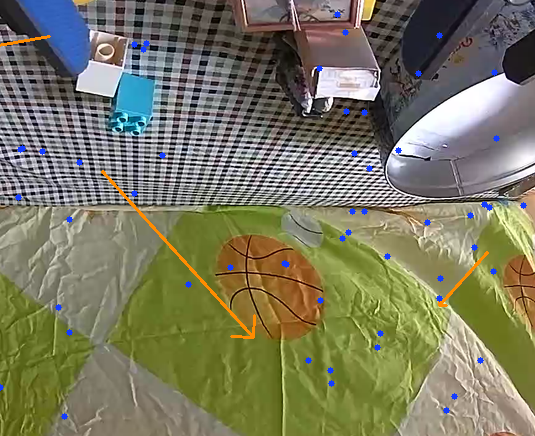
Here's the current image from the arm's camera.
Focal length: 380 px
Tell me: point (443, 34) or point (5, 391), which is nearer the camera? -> Point (443, 34)
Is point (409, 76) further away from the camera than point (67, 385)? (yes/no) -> No
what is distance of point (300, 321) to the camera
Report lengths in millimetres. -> 530 mm
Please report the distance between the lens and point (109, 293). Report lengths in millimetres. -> 496 mm
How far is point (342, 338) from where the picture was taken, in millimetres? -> 530 mm
